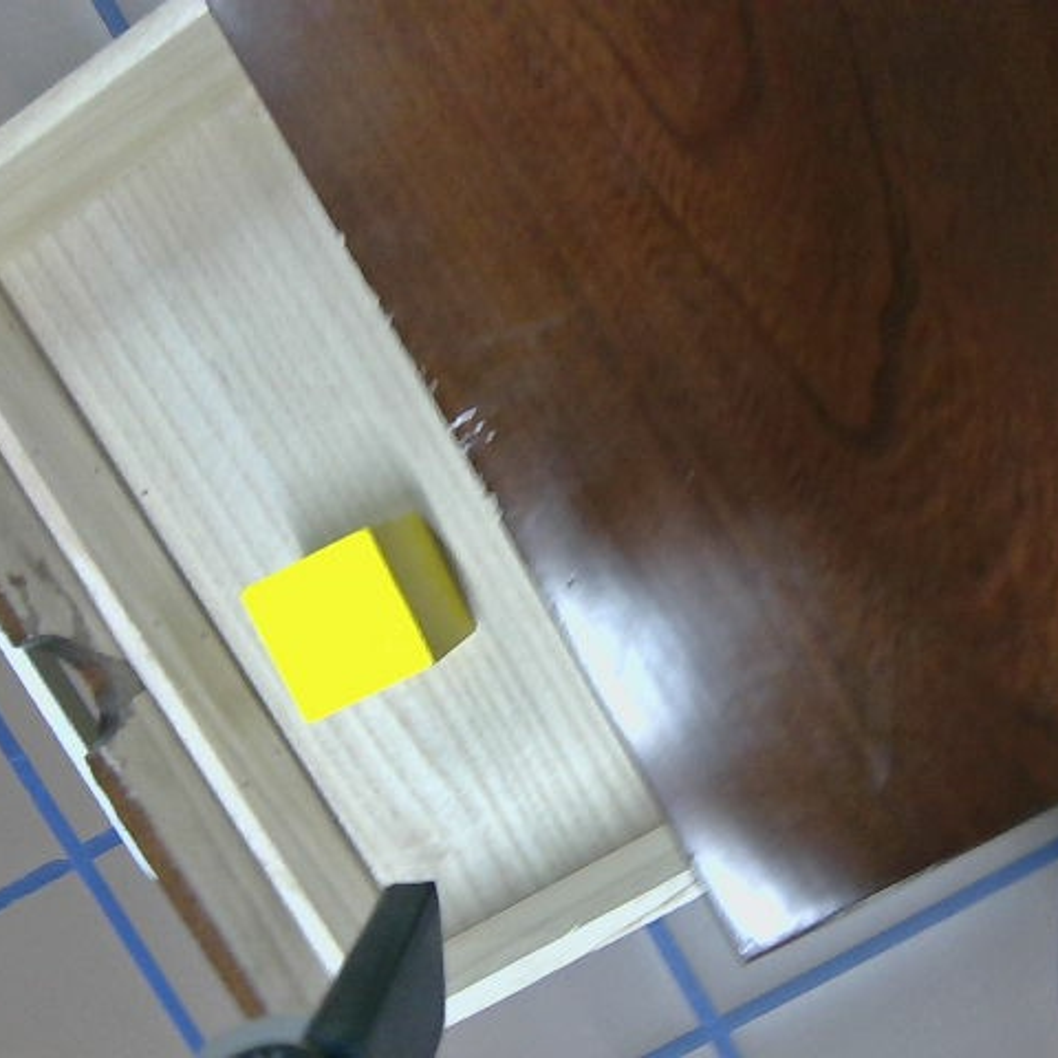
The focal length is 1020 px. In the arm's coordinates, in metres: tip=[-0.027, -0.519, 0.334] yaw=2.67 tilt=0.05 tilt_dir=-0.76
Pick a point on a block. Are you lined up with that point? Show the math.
Block: at (362, 616)
Where the gripper would land: (730, 698)
Error right in the picture ≈ -0.123 m
Error up in the picture ≈ 0.014 m
Picture right, in the arm's axes = (cos(yaw), sin(yaw)) = (cos(2.67), sin(2.67)) = (-0.891, 0.454)
Picture up, in the arm's axes = (-sin(yaw), cos(yaw)) = (-0.454, -0.891)
Move = error right × picture right + error up × picture up = -0.123 × (-0.891, 0.454) + 0.014 × (-0.454, -0.891) = (0.103, -0.068) m
Goal = tip + move = (-0.027, -0.519) + (0.103, -0.068) = (0.076, -0.587) m
Length of the move = √(0.103² + (-0.068)²) = 0.123 m
Lined up (within 0.02 m)? 0.123 ≥ 0.02, so no
